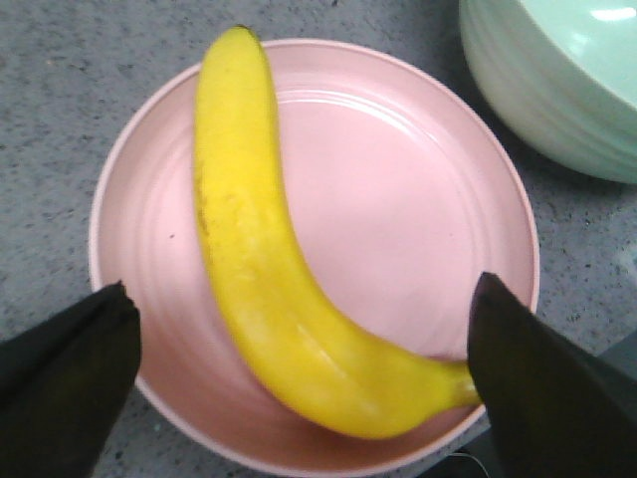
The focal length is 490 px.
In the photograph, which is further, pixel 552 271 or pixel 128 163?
pixel 552 271

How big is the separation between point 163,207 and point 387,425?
0.13 meters

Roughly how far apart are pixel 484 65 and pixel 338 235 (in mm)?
103

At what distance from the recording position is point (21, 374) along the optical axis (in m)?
0.07

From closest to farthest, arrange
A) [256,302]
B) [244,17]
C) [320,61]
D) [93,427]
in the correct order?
1. [93,427]
2. [256,302]
3. [320,61]
4. [244,17]

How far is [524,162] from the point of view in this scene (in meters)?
0.27

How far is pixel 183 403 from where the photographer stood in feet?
0.58

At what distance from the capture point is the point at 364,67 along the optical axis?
246mm

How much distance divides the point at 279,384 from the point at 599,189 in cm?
21.1

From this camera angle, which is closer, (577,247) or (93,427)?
(93,427)

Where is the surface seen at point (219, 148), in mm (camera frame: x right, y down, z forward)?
(-40, -27, 195)

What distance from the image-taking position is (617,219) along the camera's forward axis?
0.880ft

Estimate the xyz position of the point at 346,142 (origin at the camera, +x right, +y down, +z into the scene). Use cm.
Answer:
(1.4, -3.8, 24.9)

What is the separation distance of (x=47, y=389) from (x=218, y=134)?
138 millimetres

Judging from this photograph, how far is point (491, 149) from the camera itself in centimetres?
24.3

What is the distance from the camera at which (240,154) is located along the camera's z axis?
0.19m

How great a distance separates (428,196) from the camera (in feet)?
0.82

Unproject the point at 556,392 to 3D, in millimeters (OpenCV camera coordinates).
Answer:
(37, 28, 77)

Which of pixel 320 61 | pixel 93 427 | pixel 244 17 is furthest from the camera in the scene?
pixel 244 17

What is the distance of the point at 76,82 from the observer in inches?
9.54

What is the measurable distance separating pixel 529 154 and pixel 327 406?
183 millimetres

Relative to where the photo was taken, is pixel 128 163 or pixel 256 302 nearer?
pixel 256 302

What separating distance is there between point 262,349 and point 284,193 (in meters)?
0.06
